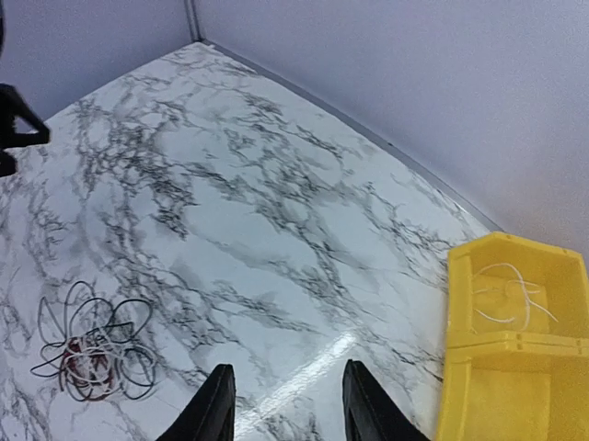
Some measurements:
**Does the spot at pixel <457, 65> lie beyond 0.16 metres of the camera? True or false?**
true

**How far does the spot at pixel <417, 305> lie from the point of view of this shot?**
Looks like 0.331 metres.

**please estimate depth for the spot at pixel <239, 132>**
Its depth is about 0.507 metres.

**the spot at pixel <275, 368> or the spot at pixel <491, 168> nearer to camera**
The spot at pixel <275, 368> is closer to the camera.

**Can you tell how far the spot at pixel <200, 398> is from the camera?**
The camera is 0.072 metres from the spot at pixel <200, 398>.

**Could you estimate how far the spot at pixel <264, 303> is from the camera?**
It's about 0.340 metres away.

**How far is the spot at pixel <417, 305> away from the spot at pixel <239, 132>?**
About 0.374 metres, straight-line.

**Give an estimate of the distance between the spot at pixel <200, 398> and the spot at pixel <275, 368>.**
It's about 0.250 metres.

